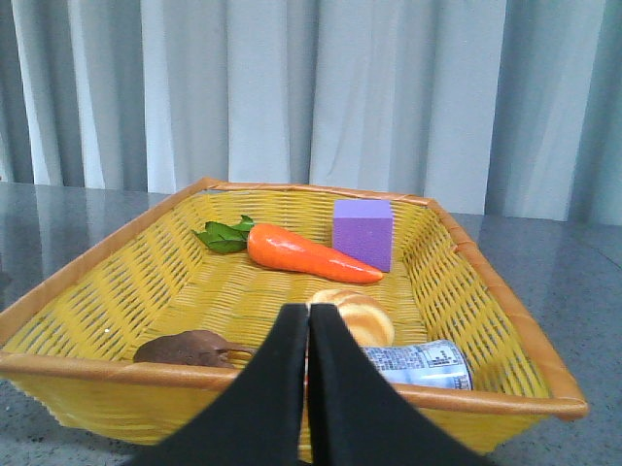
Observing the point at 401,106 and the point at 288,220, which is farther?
the point at 401,106

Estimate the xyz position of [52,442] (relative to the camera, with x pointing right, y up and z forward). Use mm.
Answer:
(-139, -120, 263)

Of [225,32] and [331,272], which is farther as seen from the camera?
[225,32]

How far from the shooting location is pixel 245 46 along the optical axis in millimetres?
689

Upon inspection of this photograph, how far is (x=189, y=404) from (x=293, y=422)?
0.167 meters

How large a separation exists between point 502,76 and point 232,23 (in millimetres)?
400

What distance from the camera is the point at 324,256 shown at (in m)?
0.460

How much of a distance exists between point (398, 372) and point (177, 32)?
0.610 meters

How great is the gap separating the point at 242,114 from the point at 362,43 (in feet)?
0.666

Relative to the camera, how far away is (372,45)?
26.54 inches

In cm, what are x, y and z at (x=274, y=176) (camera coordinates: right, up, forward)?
(-5.3, 7.2, 75.6)

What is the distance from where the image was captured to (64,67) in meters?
0.743

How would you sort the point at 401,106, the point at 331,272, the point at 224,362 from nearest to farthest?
1. the point at 224,362
2. the point at 331,272
3. the point at 401,106

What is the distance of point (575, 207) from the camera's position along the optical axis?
0.759 m

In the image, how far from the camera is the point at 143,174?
79.2 centimetres

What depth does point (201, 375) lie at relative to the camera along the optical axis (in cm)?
20.3

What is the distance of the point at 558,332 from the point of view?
1.345 feet

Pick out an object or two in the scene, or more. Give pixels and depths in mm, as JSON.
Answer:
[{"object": "printed can", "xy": [418, 364], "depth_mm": 259}, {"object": "bread roll", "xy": [352, 313], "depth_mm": 327}]
